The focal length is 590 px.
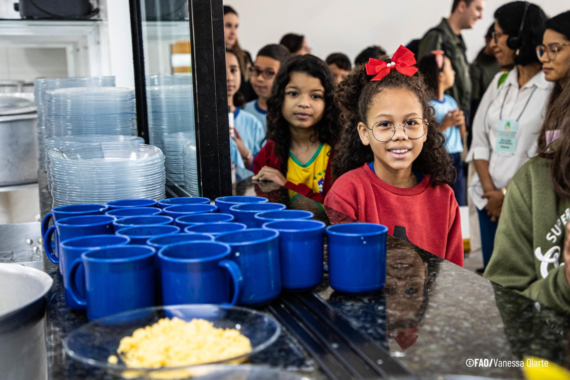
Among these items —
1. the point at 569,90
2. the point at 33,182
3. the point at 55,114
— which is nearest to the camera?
the point at 569,90

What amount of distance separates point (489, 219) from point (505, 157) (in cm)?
42

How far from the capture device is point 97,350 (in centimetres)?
75

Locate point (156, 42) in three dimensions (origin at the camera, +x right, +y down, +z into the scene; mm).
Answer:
(-451, -519, 2059)

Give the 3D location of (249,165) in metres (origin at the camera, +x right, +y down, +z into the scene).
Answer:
(-0.21, -0.14, 3.43)

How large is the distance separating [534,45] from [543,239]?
2476 millimetres

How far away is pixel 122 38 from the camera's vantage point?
2711mm

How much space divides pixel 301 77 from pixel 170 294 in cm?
187

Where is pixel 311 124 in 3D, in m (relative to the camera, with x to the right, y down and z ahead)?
(0.12, -0.29, 2.58)

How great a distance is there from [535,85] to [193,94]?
245cm

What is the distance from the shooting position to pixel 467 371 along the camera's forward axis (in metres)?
0.71

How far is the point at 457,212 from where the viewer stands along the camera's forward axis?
73.4 inches

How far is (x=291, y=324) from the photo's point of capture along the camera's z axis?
87cm

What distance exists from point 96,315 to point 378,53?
196cm

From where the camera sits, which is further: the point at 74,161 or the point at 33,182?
the point at 33,182

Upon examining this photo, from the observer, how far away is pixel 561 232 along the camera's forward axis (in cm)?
118

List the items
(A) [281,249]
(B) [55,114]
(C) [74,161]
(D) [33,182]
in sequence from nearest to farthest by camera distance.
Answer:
(A) [281,249] < (C) [74,161] < (B) [55,114] < (D) [33,182]

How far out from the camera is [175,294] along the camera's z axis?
0.88 metres

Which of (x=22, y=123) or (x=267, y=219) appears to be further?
(x=22, y=123)

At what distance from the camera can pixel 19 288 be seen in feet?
3.94

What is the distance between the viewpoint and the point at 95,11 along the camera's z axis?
3080 mm

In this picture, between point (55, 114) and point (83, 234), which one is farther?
point (55, 114)

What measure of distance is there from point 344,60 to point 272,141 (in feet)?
7.13
